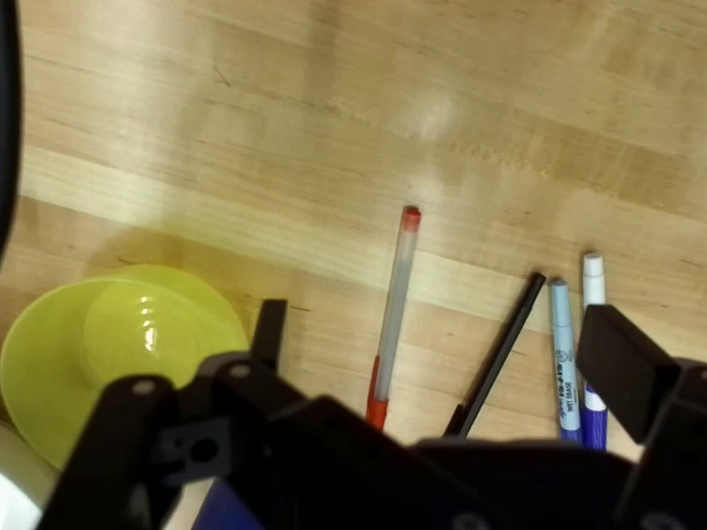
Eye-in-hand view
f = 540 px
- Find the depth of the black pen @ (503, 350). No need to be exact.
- 12 inches.
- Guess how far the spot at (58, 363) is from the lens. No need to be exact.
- 11 inches.
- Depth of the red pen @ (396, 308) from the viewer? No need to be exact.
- 11 inches.
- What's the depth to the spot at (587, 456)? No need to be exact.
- 4 inches.
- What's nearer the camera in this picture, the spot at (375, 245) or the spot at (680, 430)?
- The spot at (680, 430).
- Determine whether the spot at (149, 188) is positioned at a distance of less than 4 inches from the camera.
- Nope.
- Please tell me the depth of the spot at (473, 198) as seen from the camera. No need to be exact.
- 11 inches.
